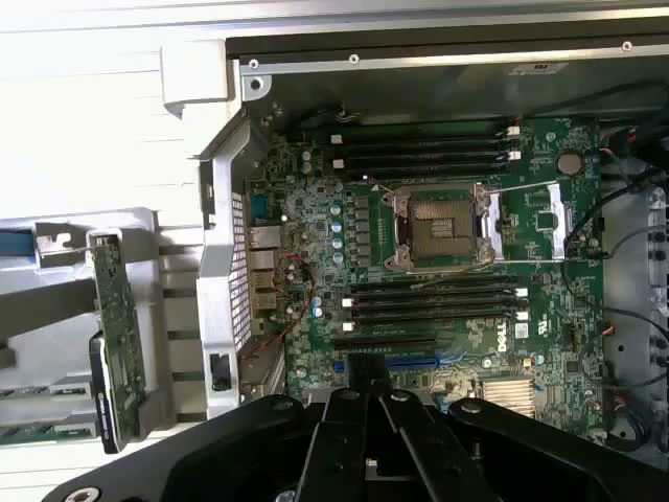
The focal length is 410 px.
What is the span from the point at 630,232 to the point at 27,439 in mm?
560

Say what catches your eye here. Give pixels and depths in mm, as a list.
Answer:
- ram [115, 335]: 315 mm
- processor socket [438, 225]: 358 mm
- motherboard [314, 209]: 360 mm

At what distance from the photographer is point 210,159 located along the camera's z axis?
0.737 feet

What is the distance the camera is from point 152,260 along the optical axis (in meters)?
0.378

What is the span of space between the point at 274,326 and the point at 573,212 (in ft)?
0.918

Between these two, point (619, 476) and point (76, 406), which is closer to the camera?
point (619, 476)

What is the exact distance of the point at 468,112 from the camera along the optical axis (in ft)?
1.097

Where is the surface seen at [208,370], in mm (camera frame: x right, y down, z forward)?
(-65, 60, 214)

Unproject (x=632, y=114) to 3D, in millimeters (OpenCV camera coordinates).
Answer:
(254, -120, 346)

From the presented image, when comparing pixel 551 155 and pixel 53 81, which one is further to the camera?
pixel 53 81

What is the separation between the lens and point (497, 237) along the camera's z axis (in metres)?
0.352

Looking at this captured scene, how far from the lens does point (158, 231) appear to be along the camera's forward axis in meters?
0.381

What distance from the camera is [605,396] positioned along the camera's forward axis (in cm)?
36.0

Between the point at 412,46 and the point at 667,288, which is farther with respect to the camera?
the point at 667,288

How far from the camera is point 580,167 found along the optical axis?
0.353m

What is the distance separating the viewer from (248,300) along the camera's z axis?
12.48 inches

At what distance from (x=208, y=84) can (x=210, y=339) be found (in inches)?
5.11

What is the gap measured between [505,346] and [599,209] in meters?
0.144
